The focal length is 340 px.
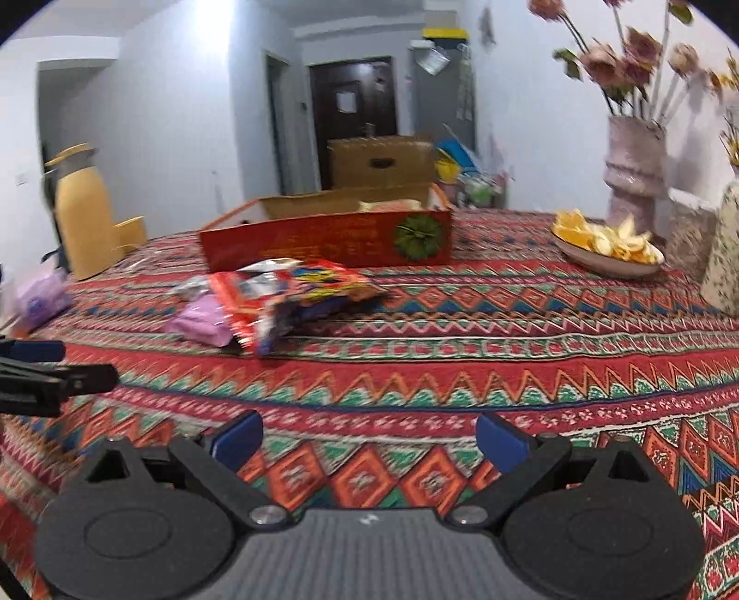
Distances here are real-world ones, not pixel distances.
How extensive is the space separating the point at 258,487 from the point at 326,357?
12.2 cm

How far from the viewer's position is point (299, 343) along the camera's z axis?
283mm

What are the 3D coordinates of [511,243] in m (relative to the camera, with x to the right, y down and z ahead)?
(0.207, -0.132, 0.465)

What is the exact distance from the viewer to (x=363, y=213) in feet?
1.234

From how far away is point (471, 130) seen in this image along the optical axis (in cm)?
255.1

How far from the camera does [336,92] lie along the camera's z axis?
3869 mm

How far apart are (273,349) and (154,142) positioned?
334.0cm

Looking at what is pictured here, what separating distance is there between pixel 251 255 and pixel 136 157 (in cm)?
332.5

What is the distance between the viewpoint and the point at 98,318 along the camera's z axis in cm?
37.2

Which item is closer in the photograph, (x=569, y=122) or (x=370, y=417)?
(x=370, y=417)

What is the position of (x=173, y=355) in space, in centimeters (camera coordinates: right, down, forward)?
(-18.4, 2.1, 28.1)

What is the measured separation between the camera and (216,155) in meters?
2.428

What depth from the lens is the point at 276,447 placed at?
0.189 metres

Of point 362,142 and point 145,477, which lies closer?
point 145,477

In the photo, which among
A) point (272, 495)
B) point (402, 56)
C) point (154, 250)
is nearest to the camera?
point (272, 495)

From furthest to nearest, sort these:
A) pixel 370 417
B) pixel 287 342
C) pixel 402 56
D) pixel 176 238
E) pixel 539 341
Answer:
pixel 402 56
pixel 176 238
pixel 287 342
pixel 539 341
pixel 370 417

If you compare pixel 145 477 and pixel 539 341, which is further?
pixel 539 341

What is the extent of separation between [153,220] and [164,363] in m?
3.384

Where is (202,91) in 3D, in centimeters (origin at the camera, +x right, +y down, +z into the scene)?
(-143.3, -204.9, 210.2)

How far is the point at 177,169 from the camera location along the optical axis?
8.182 feet

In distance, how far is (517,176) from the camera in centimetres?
159.9

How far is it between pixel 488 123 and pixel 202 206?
97.91 inches

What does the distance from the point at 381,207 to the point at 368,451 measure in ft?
1.331
